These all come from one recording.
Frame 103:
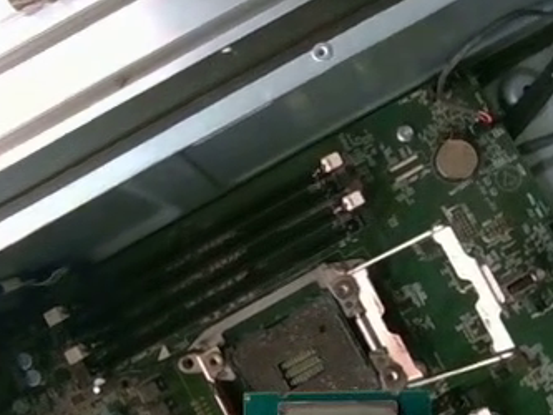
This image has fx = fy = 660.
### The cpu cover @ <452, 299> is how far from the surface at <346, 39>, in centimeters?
18 cm

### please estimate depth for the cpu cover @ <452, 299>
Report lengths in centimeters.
31 cm

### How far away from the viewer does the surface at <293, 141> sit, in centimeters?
30 cm

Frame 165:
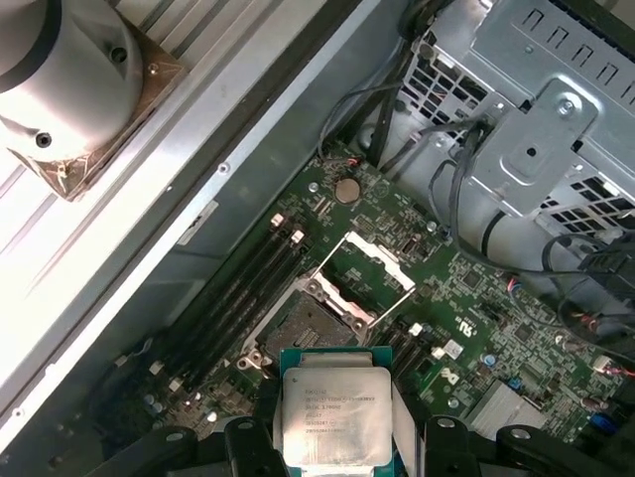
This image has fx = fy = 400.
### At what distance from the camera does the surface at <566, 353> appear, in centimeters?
31 cm

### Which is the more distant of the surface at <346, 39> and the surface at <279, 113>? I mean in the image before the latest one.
the surface at <279, 113>

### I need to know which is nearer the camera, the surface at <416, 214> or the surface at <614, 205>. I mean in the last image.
the surface at <614, 205>

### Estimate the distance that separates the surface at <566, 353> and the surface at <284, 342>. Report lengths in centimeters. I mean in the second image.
22 cm

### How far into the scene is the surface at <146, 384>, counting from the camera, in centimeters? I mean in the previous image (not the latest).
31 cm

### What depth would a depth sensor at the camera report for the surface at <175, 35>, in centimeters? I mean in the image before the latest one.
36 cm

